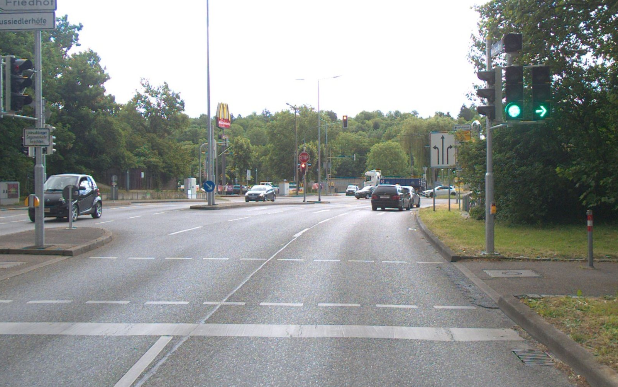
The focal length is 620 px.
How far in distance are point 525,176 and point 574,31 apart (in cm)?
538

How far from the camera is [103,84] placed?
52006 mm

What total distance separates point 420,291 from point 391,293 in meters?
0.52

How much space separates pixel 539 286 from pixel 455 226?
1000 centimetres

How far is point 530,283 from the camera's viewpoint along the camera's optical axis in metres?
8.97

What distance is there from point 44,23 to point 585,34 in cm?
1586

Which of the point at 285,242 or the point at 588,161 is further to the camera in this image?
the point at 588,161

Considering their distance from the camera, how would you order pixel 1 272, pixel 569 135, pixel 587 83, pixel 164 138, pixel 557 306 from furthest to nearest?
1. pixel 164 138
2. pixel 569 135
3. pixel 587 83
4. pixel 1 272
5. pixel 557 306

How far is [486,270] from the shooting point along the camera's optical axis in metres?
10.3

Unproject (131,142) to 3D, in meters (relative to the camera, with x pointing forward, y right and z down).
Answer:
(52.37, -14.75, -4.01)

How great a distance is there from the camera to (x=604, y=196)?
1695 centimetres

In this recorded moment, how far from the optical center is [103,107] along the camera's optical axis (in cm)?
4708

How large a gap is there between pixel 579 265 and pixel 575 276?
4.49 ft

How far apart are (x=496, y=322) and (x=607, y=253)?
645 cm

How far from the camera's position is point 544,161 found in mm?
19796

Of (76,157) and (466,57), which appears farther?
(76,157)

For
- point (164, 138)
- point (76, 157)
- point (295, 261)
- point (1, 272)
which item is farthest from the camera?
point (164, 138)

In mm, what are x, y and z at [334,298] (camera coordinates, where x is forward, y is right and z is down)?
(8061, 326, 1286)

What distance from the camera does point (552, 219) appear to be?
2035 centimetres

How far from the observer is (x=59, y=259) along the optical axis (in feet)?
37.0

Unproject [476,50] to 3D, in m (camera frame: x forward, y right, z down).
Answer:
(20.26, 5.55, -4.49)

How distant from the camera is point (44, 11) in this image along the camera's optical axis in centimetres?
1204

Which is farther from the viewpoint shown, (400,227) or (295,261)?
(400,227)
